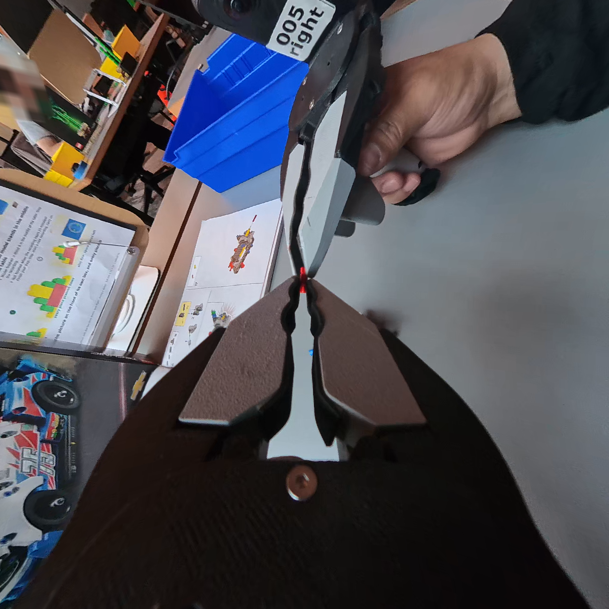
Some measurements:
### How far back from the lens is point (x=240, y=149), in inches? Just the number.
15

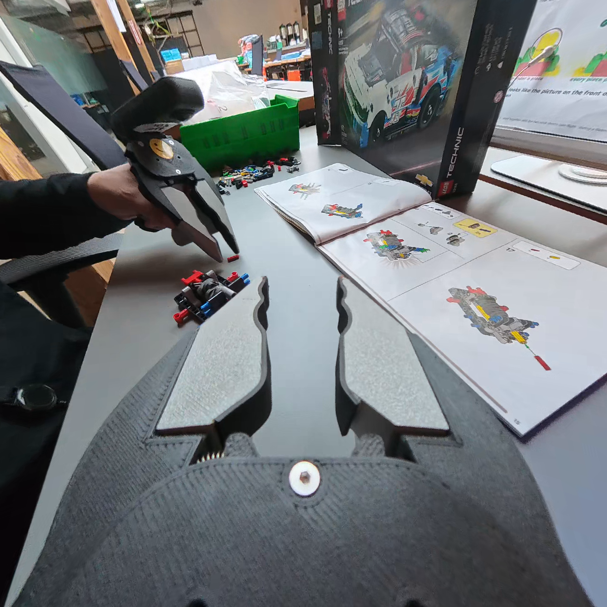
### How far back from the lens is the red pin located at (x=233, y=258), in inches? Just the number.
13

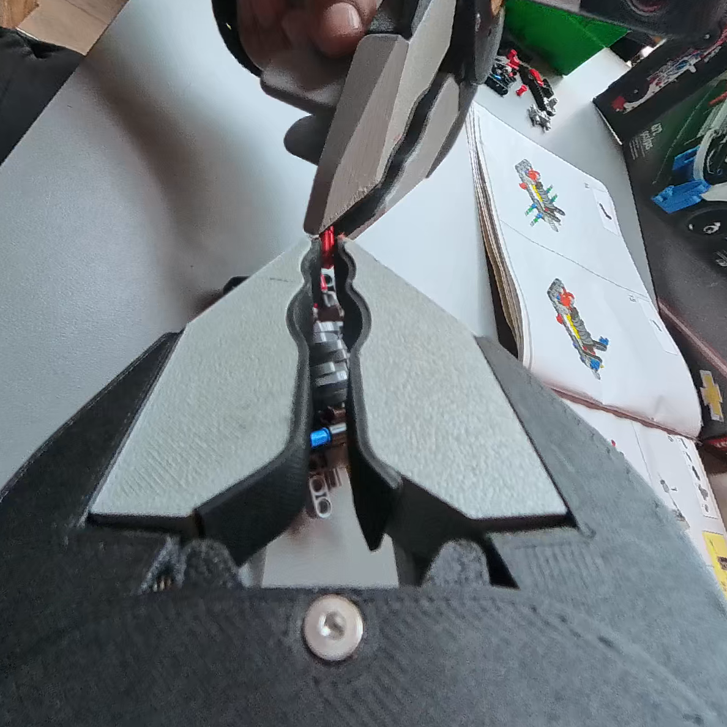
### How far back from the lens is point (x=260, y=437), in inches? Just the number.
3

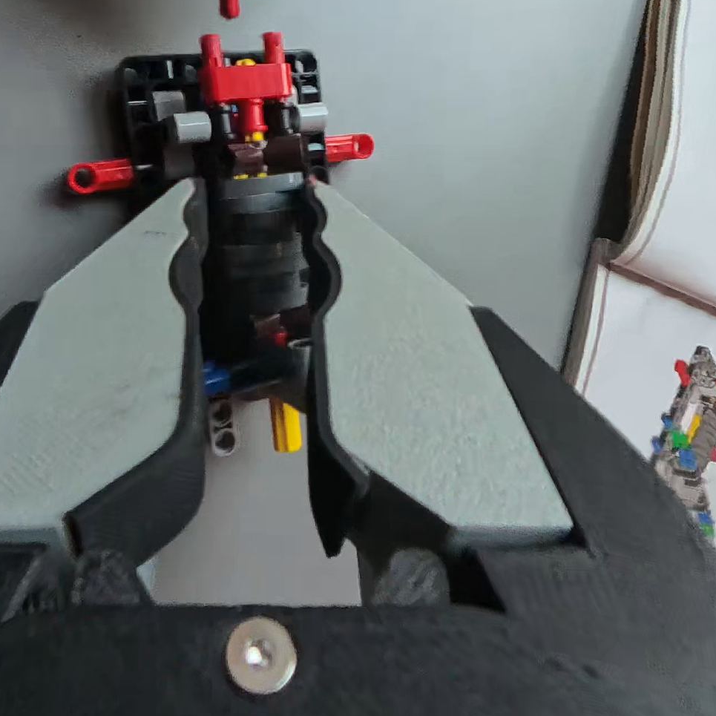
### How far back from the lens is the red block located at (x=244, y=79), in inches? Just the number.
5

